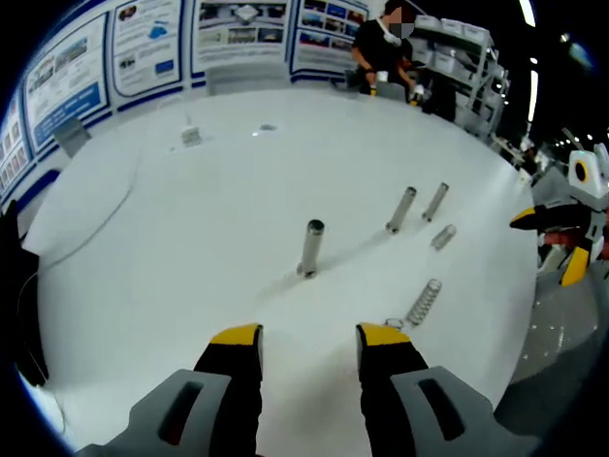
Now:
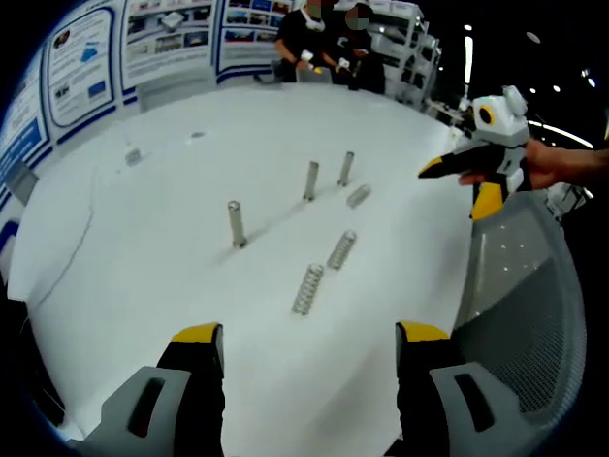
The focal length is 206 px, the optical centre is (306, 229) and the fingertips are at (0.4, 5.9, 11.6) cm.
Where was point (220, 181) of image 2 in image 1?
[290, 187]
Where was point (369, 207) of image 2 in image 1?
[453, 252]
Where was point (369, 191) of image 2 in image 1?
[454, 233]
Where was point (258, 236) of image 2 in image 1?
[330, 266]
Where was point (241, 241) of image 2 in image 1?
[311, 268]
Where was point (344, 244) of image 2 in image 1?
[428, 296]
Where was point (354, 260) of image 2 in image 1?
[435, 315]
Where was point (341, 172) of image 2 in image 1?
[430, 205]
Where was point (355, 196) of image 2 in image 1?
[442, 237]
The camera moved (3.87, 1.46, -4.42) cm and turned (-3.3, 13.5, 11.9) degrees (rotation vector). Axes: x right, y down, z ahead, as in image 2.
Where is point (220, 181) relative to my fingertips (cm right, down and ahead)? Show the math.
In image 1: (290, 187)
Lens distortion: small
With the camera's turn undone = (290, 187) rotated by (3.3, -13.5, -11.9) degrees = (229, 182)
Shift in x = 229 - 220 = 9 px, too small to triangulate
Estimated depth ≈ 29.1 cm
Right of the camera ≈ -13.1 cm
Down from the camera ≈ -7.3 cm
From the fingertips = (right, down, depth) - fingertips = (-13.1, -7.3, 29.1) - (0.4, 5.9, 11.6) = (-13.5, -13.2, 17.5) cm
Between the fingers? no
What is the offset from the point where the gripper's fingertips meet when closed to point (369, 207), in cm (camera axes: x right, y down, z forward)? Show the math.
In image 1: (453, 252)
Lens distortion: too large to triangulate
Estimated depth ≈ 29.5 cm
Right of the camera ≈ 9.5 cm
Down from the camera ≈ -3.4 cm
From the fingertips = (right, down, depth) - fingertips = (9.5, -3.4, 29.5) - (0.4, 5.9, 11.6) = (9.1, -9.3, 17.9) cm
Between the fingers? no
